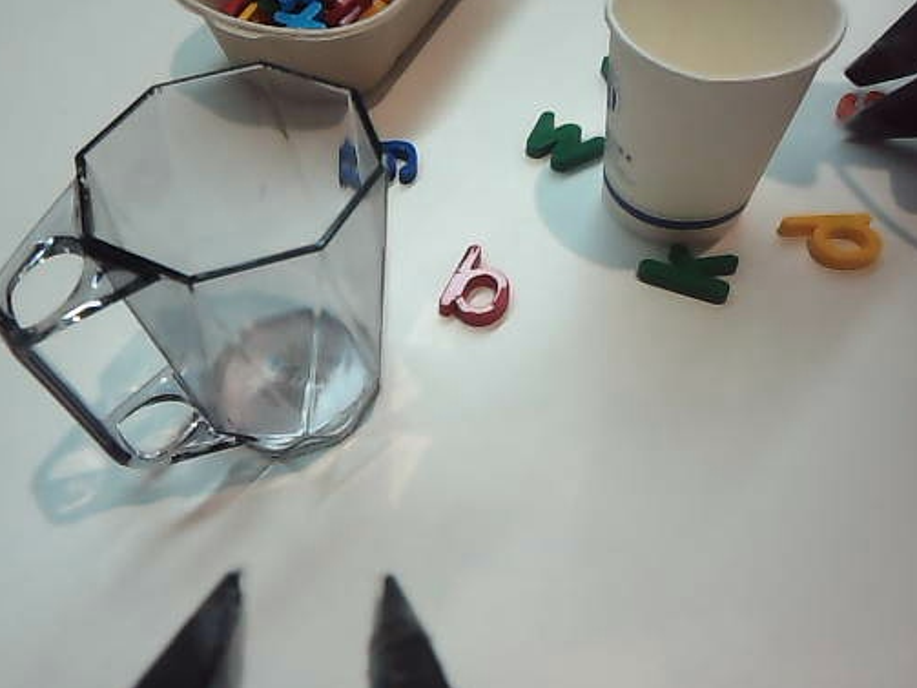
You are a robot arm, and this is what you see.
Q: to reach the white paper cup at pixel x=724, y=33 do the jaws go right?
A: yes
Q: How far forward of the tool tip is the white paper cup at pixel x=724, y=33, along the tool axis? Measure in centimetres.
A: about 24.2 centimetres
